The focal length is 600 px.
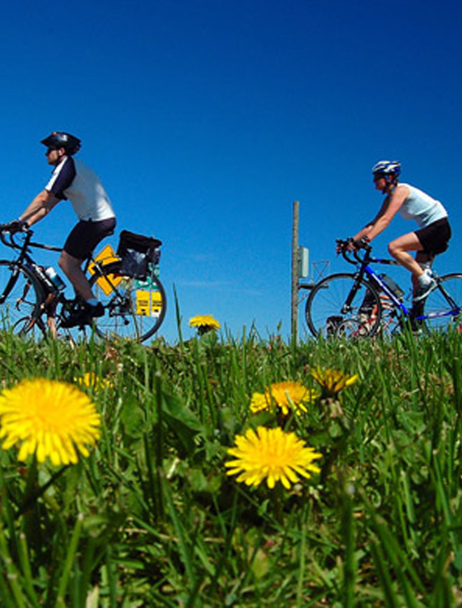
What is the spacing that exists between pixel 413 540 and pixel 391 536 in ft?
0.64

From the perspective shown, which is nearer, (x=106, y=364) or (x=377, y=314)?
(x=106, y=364)

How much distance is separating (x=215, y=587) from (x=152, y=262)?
825cm

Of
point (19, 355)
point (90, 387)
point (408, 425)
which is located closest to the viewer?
point (408, 425)

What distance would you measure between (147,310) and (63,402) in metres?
8.45

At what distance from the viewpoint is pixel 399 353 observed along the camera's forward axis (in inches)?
94.9

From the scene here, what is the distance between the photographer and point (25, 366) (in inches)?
77.5

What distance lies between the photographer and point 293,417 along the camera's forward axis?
3.73 ft

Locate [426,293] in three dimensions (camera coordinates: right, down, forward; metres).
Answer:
(2.73, -0.15, 8.34)

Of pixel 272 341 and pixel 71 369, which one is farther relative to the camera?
pixel 272 341

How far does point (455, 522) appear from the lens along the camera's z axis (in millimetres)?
791

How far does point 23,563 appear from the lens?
2.10 ft

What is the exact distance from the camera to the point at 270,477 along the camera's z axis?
28.9 inches

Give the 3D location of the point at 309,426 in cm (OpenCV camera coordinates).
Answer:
(16, 25, 120)

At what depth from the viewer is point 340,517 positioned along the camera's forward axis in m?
0.84

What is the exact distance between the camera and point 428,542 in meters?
0.84

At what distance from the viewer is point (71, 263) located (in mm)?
7887

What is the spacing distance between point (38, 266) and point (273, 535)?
8.12 meters

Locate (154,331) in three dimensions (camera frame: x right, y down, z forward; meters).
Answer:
(-1.15, 0.42, 8.97)

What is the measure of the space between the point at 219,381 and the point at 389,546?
37.8 inches

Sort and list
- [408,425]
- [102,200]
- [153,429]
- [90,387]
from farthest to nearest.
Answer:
[102,200] > [90,387] > [408,425] > [153,429]

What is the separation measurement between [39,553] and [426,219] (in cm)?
790

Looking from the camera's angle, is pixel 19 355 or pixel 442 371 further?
pixel 19 355
